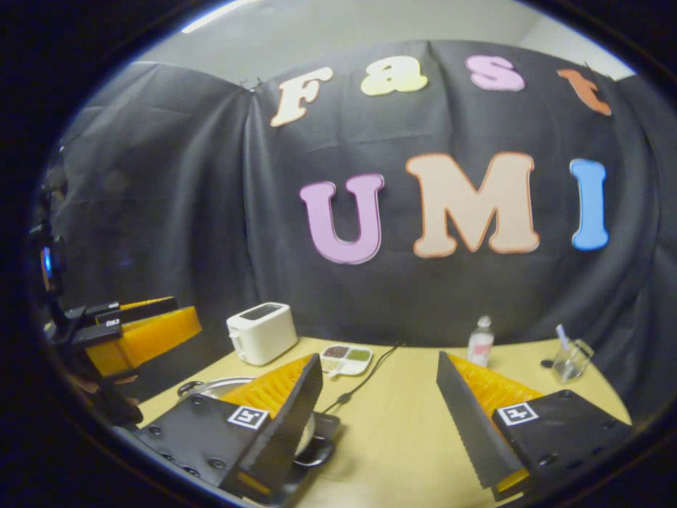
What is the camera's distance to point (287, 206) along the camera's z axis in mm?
815

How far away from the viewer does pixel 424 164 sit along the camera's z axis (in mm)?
590

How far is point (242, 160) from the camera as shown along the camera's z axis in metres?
0.89

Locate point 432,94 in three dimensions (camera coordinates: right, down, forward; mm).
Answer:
(266, -586, 536)

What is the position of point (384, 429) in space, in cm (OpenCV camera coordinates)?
(7.2, 39.8, 33.7)

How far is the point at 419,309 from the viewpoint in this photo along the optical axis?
0.66 m

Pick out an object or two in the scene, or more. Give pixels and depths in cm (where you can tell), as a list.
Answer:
- pot (211, 387): 34.8 cm
- divided dish (346, 359): 61.0 cm
- small bottle (481, 341): 43.2 cm
- yellow table (392, 429): 33.3 cm
- white toaster (261, 331): 61.6 cm
- black flat slab (309, 466)

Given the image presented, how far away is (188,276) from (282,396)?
28.94 inches

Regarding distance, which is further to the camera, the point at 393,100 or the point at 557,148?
the point at 393,100

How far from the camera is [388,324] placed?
0.72 metres

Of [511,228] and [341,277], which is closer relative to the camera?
[511,228]

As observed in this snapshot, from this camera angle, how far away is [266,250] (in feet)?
2.90

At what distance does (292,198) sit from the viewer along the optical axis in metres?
0.80

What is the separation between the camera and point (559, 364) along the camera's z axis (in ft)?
1.07

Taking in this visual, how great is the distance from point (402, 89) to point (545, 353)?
106.9cm

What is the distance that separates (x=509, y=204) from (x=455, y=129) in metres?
0.29

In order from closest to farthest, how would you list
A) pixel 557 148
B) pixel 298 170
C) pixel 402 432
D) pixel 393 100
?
pixel 402 432, pixel 557 148, pixel 393 100, pixel 298 170

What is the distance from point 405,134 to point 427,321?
0.66 m
